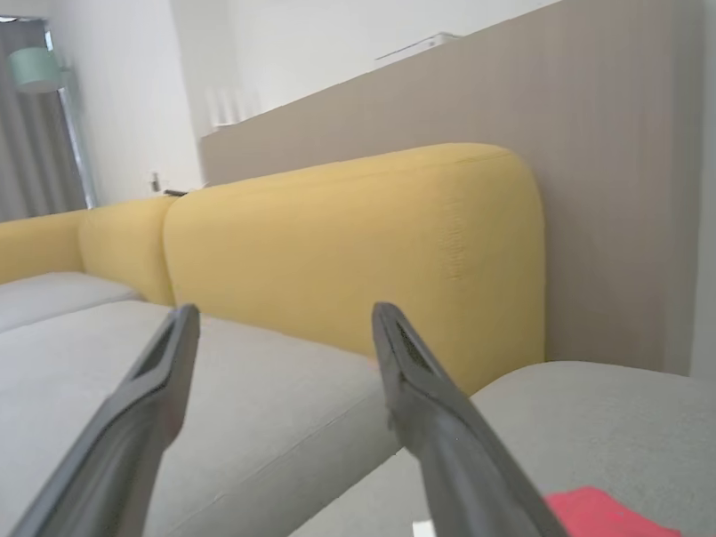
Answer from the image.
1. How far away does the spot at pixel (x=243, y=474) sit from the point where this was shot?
Approximately 476mm
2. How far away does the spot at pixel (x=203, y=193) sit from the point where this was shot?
Approximately 1281mm
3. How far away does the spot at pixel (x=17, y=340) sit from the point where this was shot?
Approximately 943mm
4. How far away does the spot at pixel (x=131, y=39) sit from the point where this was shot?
Approximately 1870mm
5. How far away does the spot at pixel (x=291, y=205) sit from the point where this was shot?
Approximately 916mm
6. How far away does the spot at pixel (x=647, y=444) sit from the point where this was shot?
Approximately 429mm
